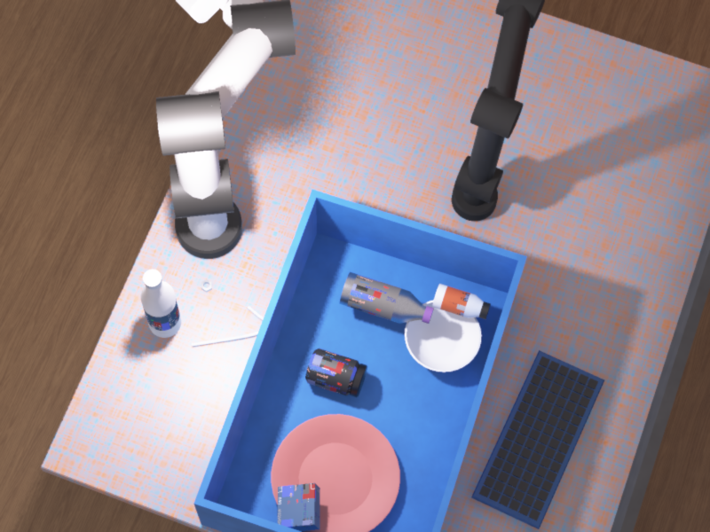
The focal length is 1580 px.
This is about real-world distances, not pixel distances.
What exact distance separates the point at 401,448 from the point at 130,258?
1.157 metres

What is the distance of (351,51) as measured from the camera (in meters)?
3.114

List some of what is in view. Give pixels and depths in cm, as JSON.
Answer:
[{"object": "bottle", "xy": [460, 302], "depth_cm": 283.1}, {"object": "keyboard", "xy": [538, 440], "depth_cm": 282.3}]

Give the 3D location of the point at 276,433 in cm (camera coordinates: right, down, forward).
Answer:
(-14.1, 29.9, 283.1)

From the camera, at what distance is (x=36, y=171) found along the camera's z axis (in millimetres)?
3819

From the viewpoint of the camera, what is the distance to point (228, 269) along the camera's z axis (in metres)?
2.945

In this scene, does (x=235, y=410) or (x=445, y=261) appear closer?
(x=235, y=410)

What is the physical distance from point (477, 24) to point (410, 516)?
1.000 m

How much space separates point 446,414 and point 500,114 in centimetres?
55.6

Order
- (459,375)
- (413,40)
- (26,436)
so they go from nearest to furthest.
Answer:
(459,375)
(413,40)
(26,436)

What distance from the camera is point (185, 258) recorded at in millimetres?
2951

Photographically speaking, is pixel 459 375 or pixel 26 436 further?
pixel 26 436

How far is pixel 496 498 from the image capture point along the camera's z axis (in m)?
2.780

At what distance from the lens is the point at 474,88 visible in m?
3.090

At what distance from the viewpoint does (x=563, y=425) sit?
2830 mm

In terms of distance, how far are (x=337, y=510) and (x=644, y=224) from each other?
799 mm

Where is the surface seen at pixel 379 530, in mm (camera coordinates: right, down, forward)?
(43, 464, 2770)

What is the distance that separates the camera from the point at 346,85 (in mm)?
3088
